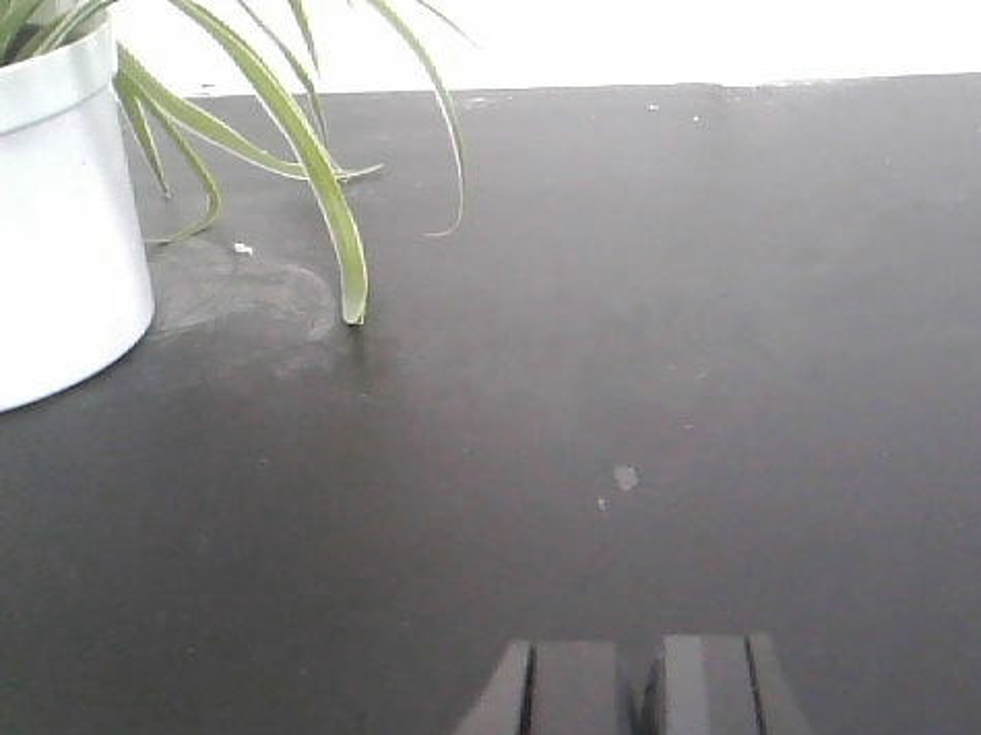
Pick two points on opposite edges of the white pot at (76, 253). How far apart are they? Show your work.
Physical span ≈ 13.4 cm
Edge pixels: (76, 42), (76, 382)
Apparent span = 382 − 42 = 340 px
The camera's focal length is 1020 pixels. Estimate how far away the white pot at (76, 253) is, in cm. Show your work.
Distance from the camera = focal length × physical span ÷ apparent span = 1020 × 13.4 ÷ 340 = 40.2 cm
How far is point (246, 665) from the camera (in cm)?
30.0
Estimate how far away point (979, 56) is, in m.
0.79
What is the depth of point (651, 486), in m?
0.37
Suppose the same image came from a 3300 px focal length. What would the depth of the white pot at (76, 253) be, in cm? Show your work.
Distance from the camera = focal length × physical span ÷ apparent span = 3300 × 13.4 ÷ 340 = 130.1 cm
